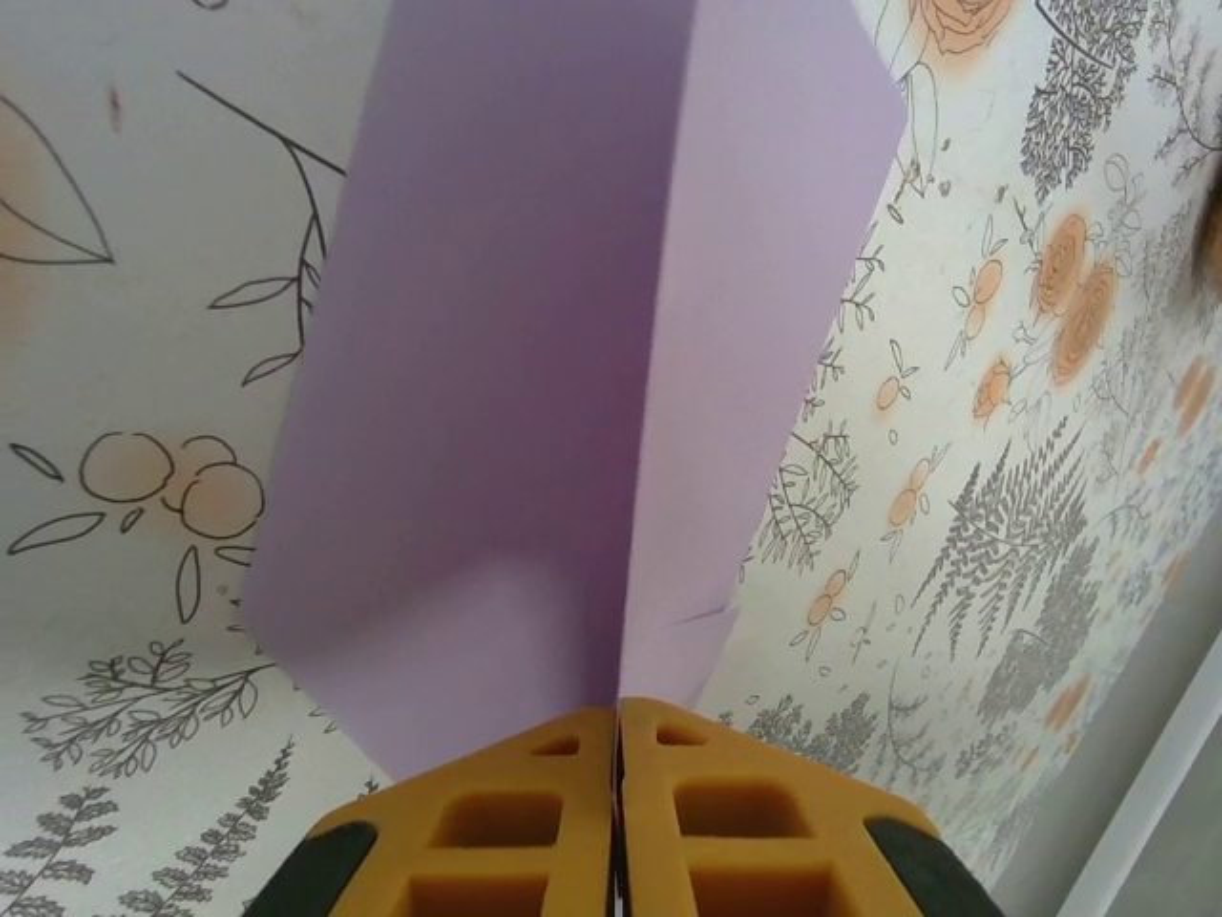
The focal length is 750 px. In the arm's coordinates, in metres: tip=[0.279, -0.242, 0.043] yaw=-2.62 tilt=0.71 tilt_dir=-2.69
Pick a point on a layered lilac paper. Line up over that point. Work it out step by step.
Layered lilac paper: pixel (608, 201)
Spot straight below the gripper: (481, 614)
Error right in the image ≈ 0.025 m
Error up in the image ≈ 0.058 m
Image right, in the arm's axes = (cos(yaw), sin(yaw)) = (cos(-2.62), sin(-2.62)) = (-0.867, -0.498)
Image up, in the arm's axes = (-sin(yaw), cos(yaw)) = (0.498, -0.867)
Move = error right · image right + error up · image up = 0.025 · (-0.867, -0.498) + 0.058 · (0.498, -0.867) = (0.007, -0.063) m
Goal = tip + move = (0.279, -0.242) + (0.007, -0.063) = (0.286, -0.305) m
Distance to move = √(0.007² + (-0.063)²) = 0.063 m
Lined up before the move (within 0.02 m)? 0.063 ≥ 0.02, so no
